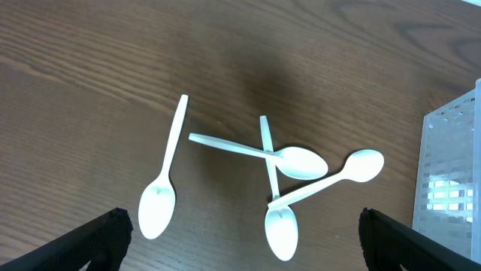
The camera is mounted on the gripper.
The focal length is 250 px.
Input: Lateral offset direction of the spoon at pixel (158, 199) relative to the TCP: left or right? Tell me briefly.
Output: Relative to the gripper, the spoon at pixel (158, 199) is on the left.
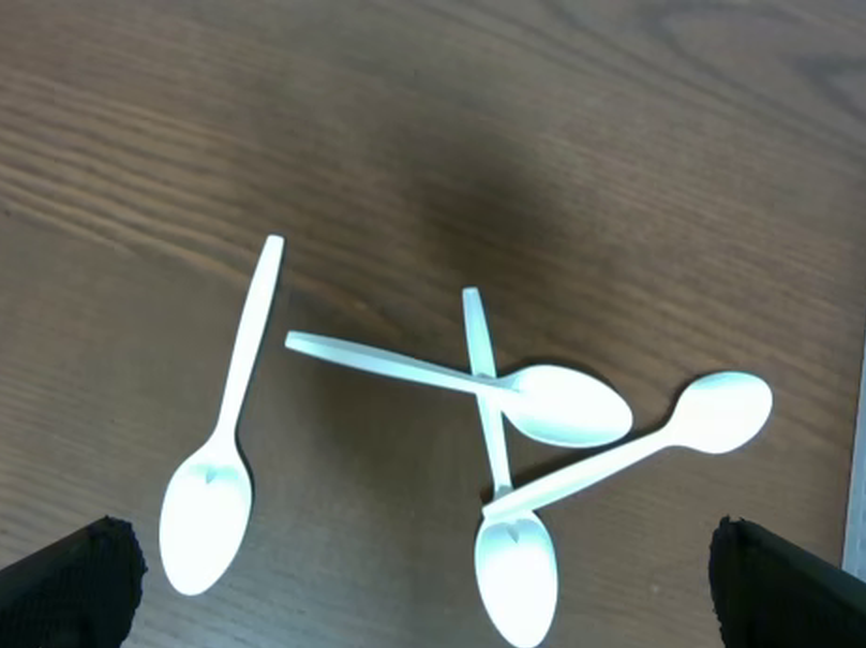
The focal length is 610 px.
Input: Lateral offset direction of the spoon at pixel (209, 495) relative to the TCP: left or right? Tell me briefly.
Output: Relative to the gripper, the spoon at pixel (209, 495) is on the left.
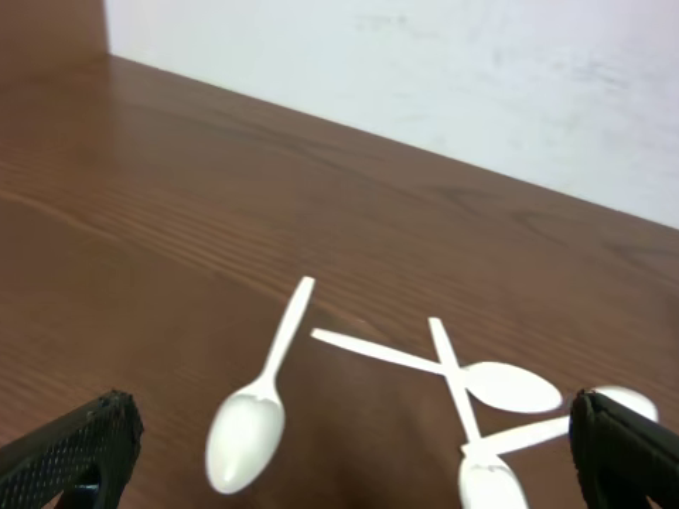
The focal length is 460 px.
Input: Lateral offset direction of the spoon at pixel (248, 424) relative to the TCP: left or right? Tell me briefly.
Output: Relative to the gripper, the spoon at pixel (248, 424) is on the left.
